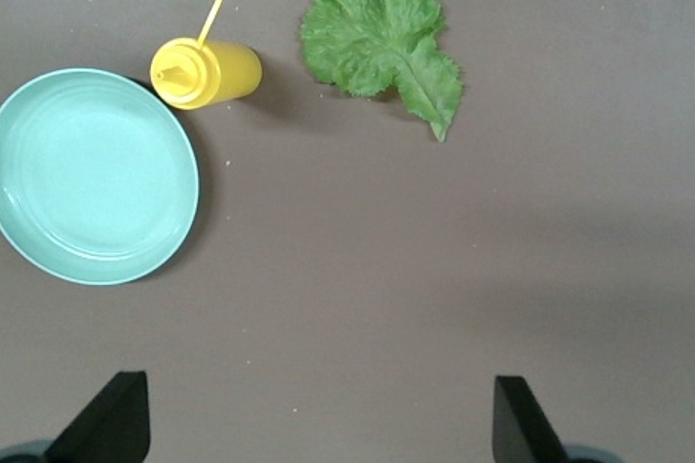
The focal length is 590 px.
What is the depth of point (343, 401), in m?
0.585
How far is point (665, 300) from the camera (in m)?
0.554
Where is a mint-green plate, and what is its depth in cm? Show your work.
Pixel: (89, 160)
Edges: (10, 97), (170, 256)
Span in pixels = √((170 - 10)² + (256 - 97)²) = 226 px
Physical span ≈ 19.8 cm
Depth = focal length × physical span / span in pixels = 590 × 19.8 / 226 = 51.7 cm
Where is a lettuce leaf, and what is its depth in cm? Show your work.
Pixel: (372, 20)
Edges: (313, 2), (458, 75)
Span in pixels = √((458 - 313)² + (75 - 2)²) = 162 px
Physical span ≈ 14.3 cm
Depth = focal length × physical span / span in pixels = 590 × 14.3 / 162 = 52.1 cm
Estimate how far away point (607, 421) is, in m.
0.578
